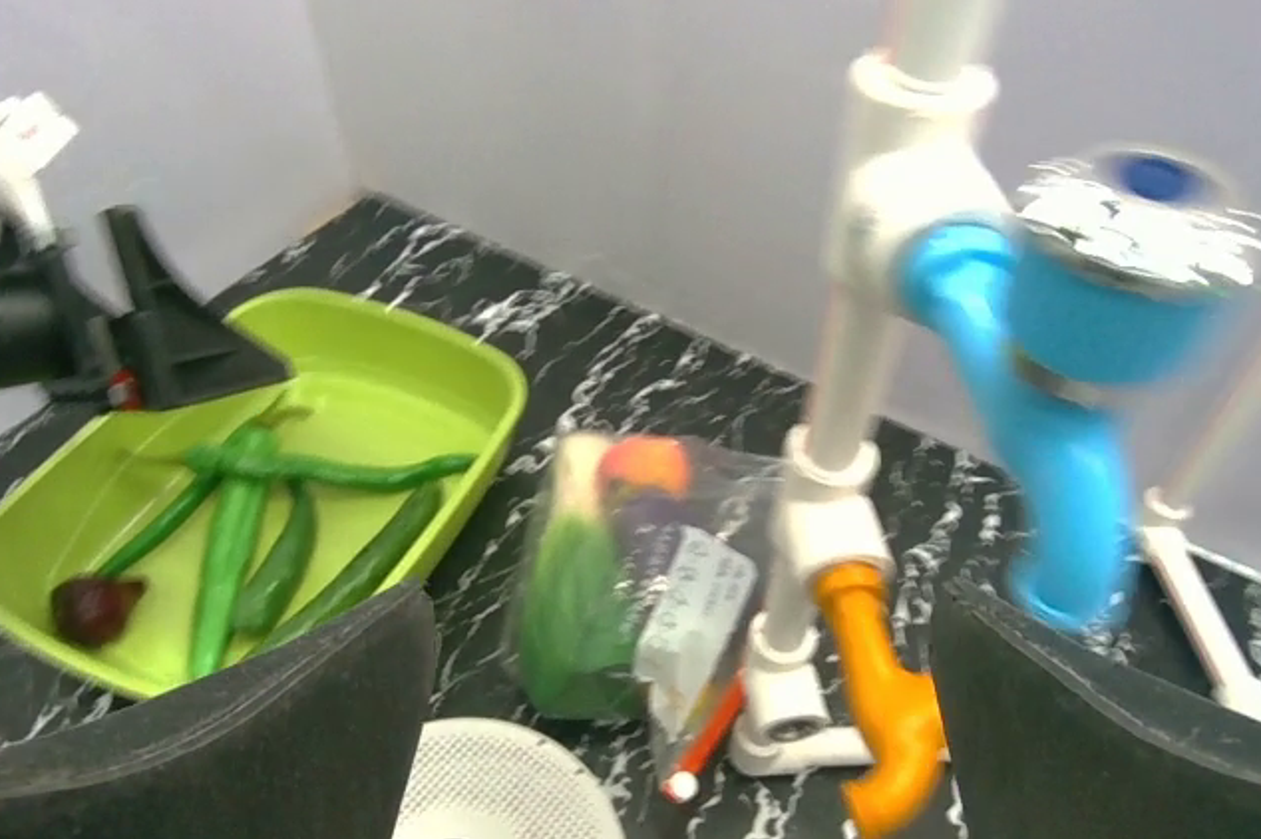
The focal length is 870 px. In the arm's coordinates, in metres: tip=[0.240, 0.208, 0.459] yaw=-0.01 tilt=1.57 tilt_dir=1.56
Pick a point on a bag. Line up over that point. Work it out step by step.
Bag: pixel (633, 567)
Where the gripper would land: below the image
Gap right in the image ≈ -0.005 m
Gap up in the image ≈ 0.236 m
Image right, in the arm's axes = (cos(yaw), sin(yaw)) = (cos(-0.01), sin(-0.01)) = (1.000, -0.010)
Image up, in the arm's axes = (-sin(yaw), cos(yaw)) = (0.010, 1.000)
Move = gap right × image right + gap up × image up = -0.005 × (1.000, -0.010) + 0.236 × (0.010, 1.000) = (-0.003, 0.236) m
Target = tip + move = (0.240, 0.208) + (-0.003, 0.236) = (0.237, 0.444) m
Length of the move = √((-0.003)² + 0.236²) = 0.236 m
Lined up to begin with (within 0.02 m)? 0.236 ≥ 0.02, so no
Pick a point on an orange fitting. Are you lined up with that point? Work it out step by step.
Orange fitting: pixel (882, 686)
Where the gripper would land: below the image
Gap right in the image ≈ 0.084 m
Gap up in the image ≈ 0.057 m
Image right, in the arm's axes = (cos(yaw), sin(yaw)) = (cos(-0.01), sin(-0.01)) = (1.000, -0.010)
Image up, in the arm's axes = (-sin(yaw), cos(yaw)) = (0.010, 1.000)
Move = gap right × image right + gap up × image up = 0.084 × (1.000, -0.010) + 0.057 × (0.010, 1.000) = (0.085, 0.056) m
Target = tip + move = (0.240, 0.208) + (0.085, 0.056) = (0.325, 0.264) m
Length of the move = √(0.085² + 0.056²) = 0.102 m
Lined up (within 0.02 m)? 0.102 ≥ 0.02, so no
